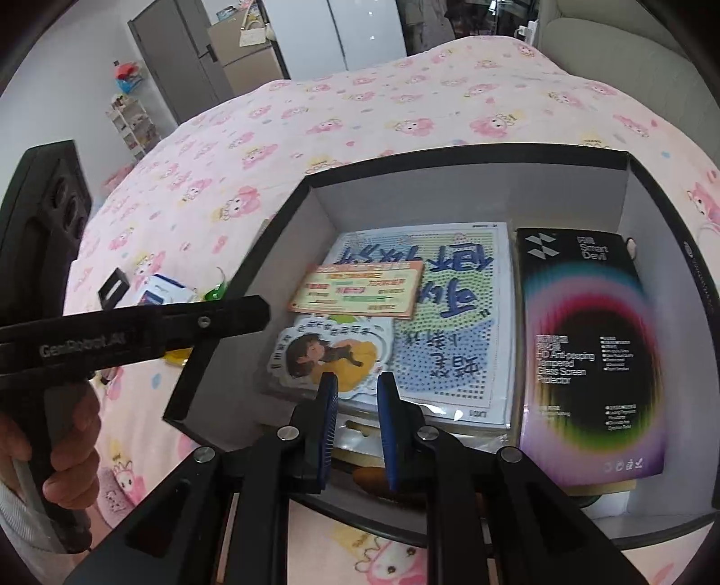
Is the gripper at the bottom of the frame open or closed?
The gripper is partly open, with a gap between its jaws.
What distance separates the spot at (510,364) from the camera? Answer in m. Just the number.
0.140
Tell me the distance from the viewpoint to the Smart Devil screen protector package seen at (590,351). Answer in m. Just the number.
0.117
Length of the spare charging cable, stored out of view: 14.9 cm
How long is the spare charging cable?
The spare charging cable is 14.9 cm long.
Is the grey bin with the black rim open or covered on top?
Open on top
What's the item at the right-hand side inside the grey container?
It's a boxed Smart Devil tempered glass screen protector.
